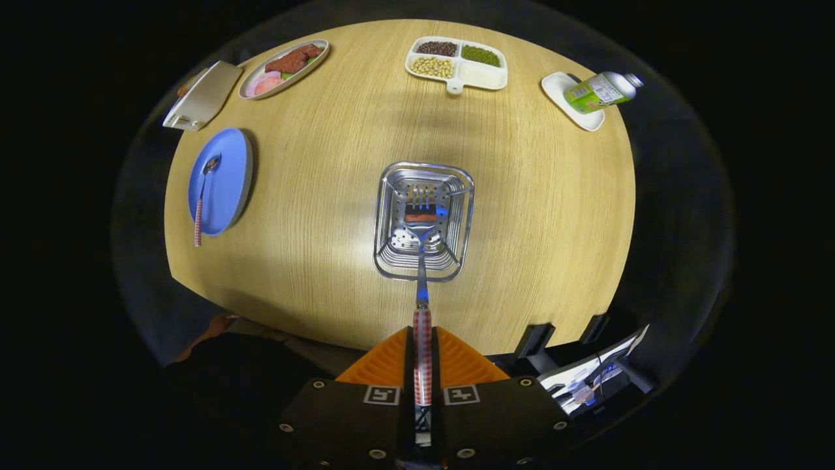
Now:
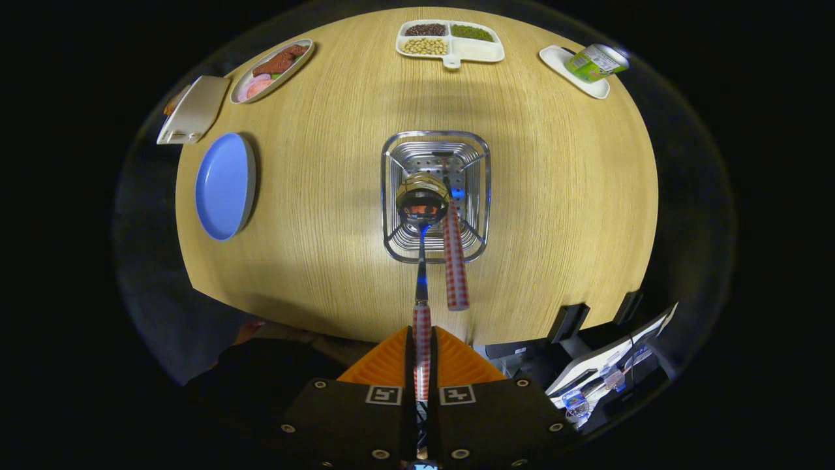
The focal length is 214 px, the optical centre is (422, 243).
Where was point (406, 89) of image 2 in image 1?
[407, 109]
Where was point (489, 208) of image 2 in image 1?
[468, 233]
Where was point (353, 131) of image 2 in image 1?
[352, 146]
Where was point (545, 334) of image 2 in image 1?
[512, 350]
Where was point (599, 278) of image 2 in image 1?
[566, 301]
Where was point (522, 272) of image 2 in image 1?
[492, 291]
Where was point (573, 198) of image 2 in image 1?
[547, 226]
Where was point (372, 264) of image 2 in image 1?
[354, 272]
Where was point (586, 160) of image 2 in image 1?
[565, 192]
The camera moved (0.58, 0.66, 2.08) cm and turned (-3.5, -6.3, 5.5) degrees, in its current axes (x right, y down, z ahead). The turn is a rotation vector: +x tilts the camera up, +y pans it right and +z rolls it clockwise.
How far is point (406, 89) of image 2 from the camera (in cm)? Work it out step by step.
Same point in image 1: (407, 109)
Lens distortion: too large to triangulate
Depth ≈ 19.7 cm
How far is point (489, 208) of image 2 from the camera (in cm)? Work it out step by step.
Same point in image 1: (468, 233)
Lens distortion: small
Without the rotation = (468, 233) rotated by (3.5, 6.3, -5.5) degrees = (492, 214)
Disparity in y = 214 - 208 = 6 px, too small to triangulate
Depth ≈ 23.2 cm
